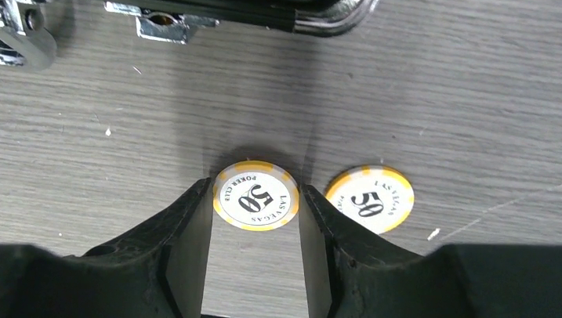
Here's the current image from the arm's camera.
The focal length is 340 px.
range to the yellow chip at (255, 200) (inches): 5.9
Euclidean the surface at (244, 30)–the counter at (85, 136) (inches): 3.3
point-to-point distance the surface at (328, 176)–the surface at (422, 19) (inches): 2.8
